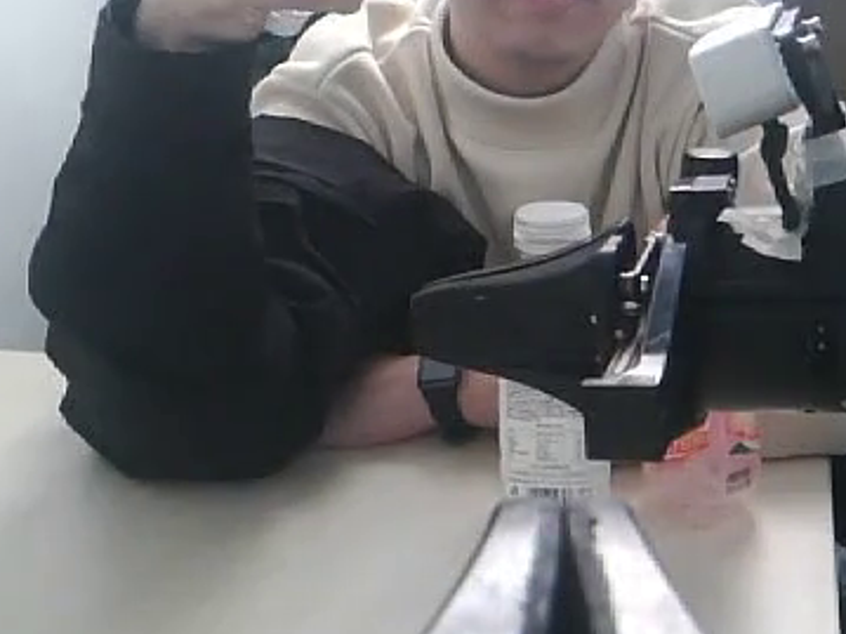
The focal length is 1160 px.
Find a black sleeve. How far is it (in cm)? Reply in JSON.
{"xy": [227, 258], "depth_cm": 57.7}
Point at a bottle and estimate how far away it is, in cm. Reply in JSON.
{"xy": [543, 434], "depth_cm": 59.8}
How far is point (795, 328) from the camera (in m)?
0.317
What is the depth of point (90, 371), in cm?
63.3
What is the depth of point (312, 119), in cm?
79.4
